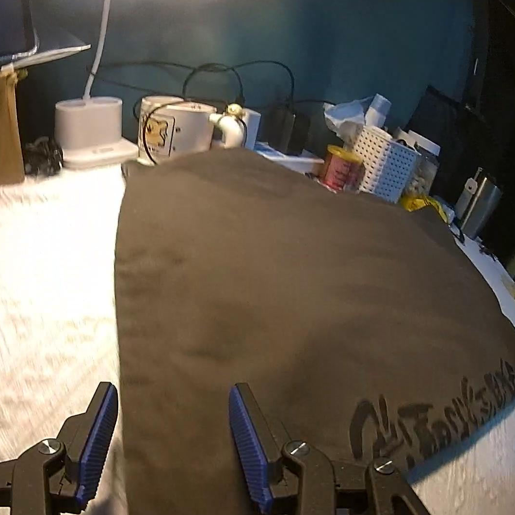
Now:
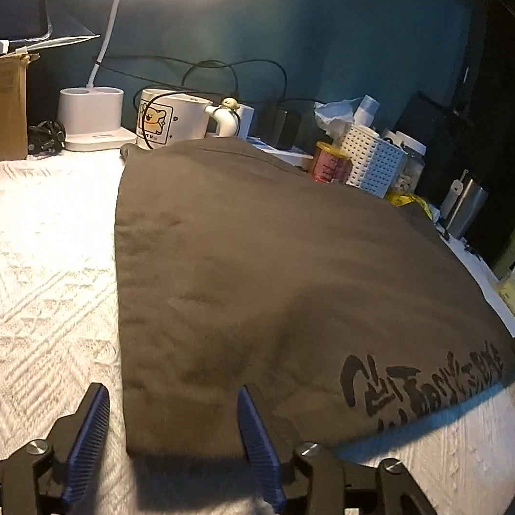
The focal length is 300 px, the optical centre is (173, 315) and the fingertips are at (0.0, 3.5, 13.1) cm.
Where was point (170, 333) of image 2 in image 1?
[173, 394]
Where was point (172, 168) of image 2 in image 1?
[175, 189]
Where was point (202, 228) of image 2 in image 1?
[207, 260]
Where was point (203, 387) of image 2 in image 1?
[207, 457]
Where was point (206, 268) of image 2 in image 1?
[211, 310]
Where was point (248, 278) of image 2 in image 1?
[255, 317]
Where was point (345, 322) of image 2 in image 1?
[357, 360]
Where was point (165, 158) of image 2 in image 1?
[167, 177]
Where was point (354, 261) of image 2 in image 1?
[366, 284]
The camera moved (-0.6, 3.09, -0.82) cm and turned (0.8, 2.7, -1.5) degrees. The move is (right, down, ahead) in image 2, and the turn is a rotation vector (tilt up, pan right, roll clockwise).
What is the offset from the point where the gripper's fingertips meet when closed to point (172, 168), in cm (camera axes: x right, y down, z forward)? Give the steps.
Match in image 1: (175, 189)
Lens distortion: too large to triangulate
Estimated depth: about 26.1 cm
Right of the camera: about -0.1 cm
Down from the camera: about -14.1 cm
From the fingertips = (right, down, depth) - fingertips = (-0.1, -14.1, 26.1) - (0.0, 3.5, 13.1) = (-0.1, -17.6, 13.0) cm
Between the fingers? no
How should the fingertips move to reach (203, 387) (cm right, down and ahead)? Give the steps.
Match in image 1: (207, 457)
Lens distortion: too large to triangulate
Estimated depth: about 12.6 cm
Right of the camera = (x - centre x) * depth / focal length = (203 - 173) * 12.6 / 300 = 1.3 cm
Down from the camera = (y - centre y) * depth / focal length = (387 - 315) * 12.6 / 300 = 3.0 cm
From the fingertips = (right, down, depth) - fingertips = (1.3, 3.0, 12.6) - (0.0, 3.5, 13.1) = (1.3, -0.5, -0.5) cm
Between the fingers? yes
